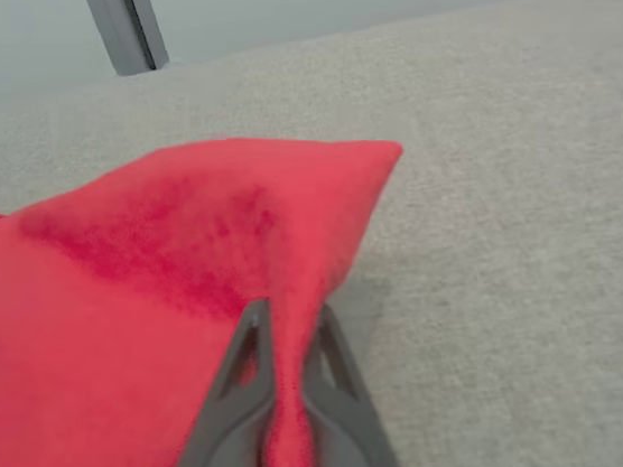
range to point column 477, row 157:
22cm
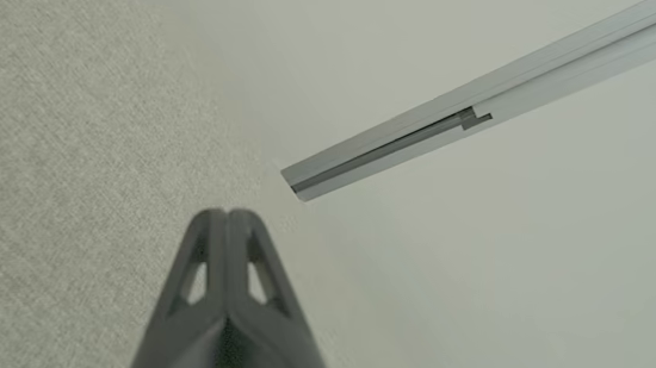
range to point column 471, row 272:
86cm
